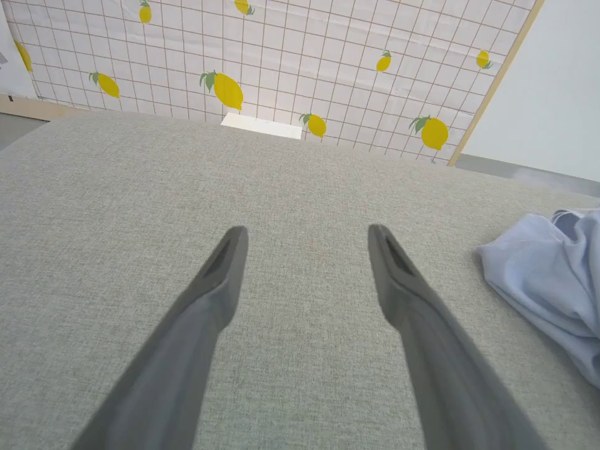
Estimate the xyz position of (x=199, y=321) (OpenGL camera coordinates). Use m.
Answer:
(-0.024, -0.023, -0.073)

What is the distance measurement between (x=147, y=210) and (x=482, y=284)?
0.27m

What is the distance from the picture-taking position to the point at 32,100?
849 millimetres

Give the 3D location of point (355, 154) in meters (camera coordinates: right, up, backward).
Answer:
(0.070, 0.089, -0.377)

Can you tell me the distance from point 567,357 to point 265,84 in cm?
79.3

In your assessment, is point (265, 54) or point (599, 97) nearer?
point (265, 54)

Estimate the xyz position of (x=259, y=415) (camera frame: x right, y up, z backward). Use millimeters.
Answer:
(-20, -93, -150)

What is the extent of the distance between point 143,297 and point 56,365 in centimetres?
5.2

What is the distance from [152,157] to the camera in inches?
11.38

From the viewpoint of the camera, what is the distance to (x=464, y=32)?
0.68 metres

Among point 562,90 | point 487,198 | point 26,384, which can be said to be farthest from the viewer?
point 562,90

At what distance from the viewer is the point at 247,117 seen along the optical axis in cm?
84.9

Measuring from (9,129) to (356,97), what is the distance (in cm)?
102.2

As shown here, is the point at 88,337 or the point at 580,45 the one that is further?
the point at 580,45

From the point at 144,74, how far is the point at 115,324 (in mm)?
827

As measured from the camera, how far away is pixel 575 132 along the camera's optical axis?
100.8 centimetres

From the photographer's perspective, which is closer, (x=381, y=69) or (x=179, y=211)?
(x=179, y=211)

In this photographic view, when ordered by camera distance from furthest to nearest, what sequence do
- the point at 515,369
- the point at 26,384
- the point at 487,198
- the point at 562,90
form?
1. the point at 562,90
2. the point at 487,198
3. the point at 515,369
4. the point at 26,384

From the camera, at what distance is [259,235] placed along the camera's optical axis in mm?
231

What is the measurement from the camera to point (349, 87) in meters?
0.78

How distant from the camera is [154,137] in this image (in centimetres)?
32.0

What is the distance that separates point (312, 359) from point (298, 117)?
2.527ft

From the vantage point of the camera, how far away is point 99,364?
15.3 cm
